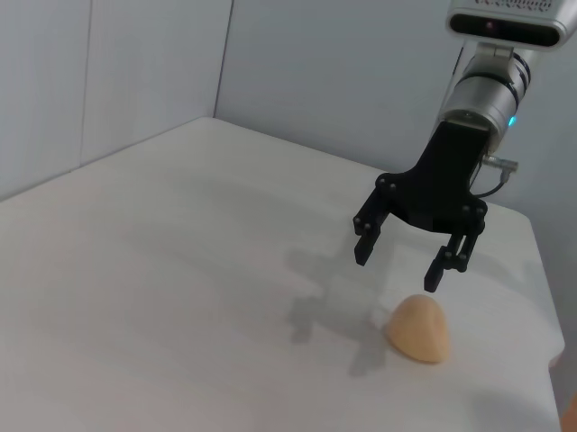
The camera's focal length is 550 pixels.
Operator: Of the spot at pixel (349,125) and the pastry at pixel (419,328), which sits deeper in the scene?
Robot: The spot at pixel (349,125) is the farther one.
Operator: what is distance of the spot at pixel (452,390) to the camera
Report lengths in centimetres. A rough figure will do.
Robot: It's about 46 cm away.
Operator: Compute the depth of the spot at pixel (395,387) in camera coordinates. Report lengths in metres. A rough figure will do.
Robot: The camera is 0.45 m from the spot at pixel (395,387).
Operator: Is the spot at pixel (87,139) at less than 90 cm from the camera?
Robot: Yes.
